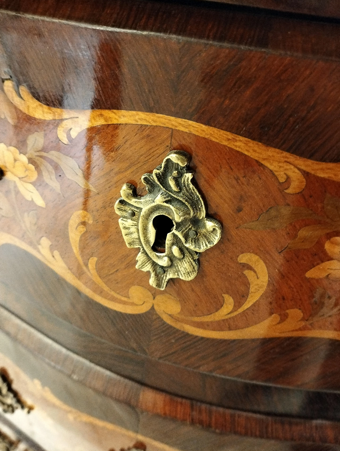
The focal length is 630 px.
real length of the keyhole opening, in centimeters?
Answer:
I'd say 1.8 cm.
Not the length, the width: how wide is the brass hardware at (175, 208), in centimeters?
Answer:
My estimate is 4.2 cm.
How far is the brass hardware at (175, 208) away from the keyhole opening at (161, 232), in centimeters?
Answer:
~2.4 cm
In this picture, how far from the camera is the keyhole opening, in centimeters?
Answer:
29.4 cm or so.
